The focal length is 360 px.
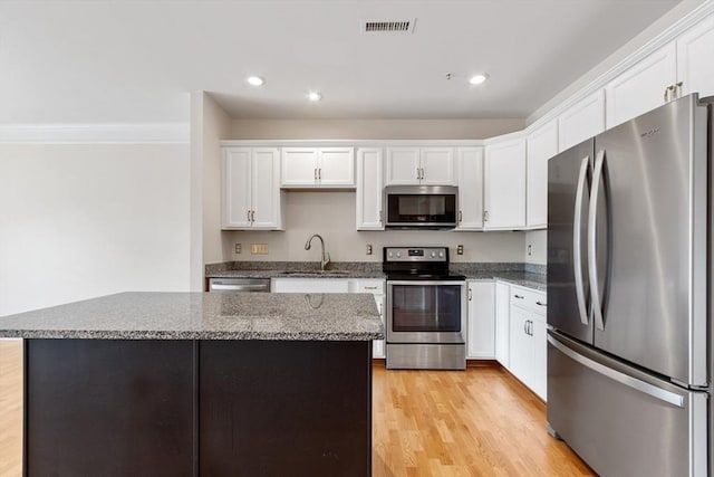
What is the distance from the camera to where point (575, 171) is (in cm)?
192

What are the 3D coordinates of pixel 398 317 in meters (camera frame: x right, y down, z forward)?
(0.39, 0.74, 3.41)

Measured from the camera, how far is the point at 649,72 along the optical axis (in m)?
1.81

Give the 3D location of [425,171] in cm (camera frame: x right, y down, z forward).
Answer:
(70, -68, 368)

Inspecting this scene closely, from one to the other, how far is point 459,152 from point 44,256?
495cm

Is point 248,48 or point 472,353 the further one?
point 472,353

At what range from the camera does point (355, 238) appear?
4035 mm

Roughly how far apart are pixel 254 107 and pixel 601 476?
3866 millimetres

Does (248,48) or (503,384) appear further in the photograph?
(503,384)

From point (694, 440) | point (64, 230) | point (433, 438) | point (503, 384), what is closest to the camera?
point (694, 440)

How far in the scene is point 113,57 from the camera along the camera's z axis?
273cm

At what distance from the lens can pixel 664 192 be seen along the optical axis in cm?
137

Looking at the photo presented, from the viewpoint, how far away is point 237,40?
2.48m

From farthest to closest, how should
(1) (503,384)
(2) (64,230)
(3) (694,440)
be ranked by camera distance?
(2) (64,230), (1) (503,384), (3) (694,440)

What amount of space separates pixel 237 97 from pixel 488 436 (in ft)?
11.3

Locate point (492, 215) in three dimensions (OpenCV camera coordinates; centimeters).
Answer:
(134, -23, 359)

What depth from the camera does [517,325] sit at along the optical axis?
301 centimetres

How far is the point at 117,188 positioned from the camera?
14.3 feet

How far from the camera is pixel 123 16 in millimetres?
2217

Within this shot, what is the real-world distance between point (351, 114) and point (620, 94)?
8.10ft

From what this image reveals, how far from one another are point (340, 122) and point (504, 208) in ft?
6.45

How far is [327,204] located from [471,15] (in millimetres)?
2331

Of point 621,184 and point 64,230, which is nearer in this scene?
point 621,184
